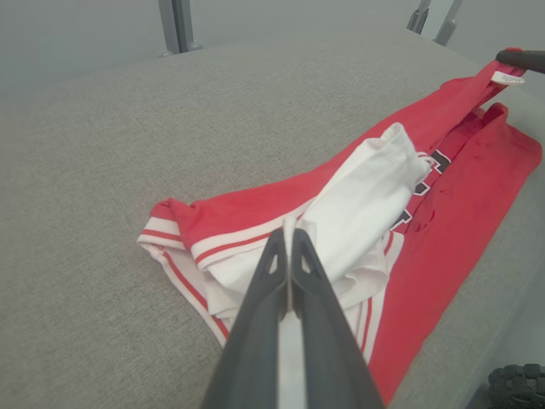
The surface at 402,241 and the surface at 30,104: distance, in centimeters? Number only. 36.5
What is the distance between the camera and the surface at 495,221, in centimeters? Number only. 23.7
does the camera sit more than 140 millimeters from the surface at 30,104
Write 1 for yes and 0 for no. 1
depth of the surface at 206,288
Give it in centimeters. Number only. 17.0
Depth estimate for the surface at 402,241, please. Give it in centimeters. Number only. 19.8
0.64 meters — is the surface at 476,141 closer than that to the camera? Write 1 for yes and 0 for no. 1
